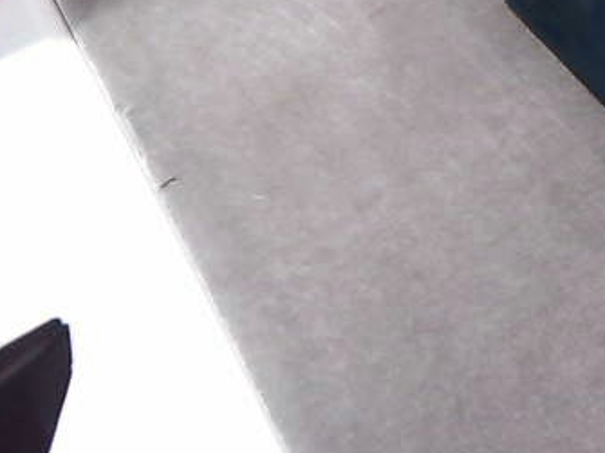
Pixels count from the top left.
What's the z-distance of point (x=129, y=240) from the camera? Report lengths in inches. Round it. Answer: 16 inches.
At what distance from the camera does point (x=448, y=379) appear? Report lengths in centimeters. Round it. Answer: 33 centimeters.
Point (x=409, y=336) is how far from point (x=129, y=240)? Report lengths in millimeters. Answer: 148 millimeters.
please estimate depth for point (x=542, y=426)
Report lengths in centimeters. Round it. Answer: 31 centimeters.
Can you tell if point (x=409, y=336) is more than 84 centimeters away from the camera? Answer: No.
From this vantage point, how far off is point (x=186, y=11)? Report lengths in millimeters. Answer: 458 millimeters.
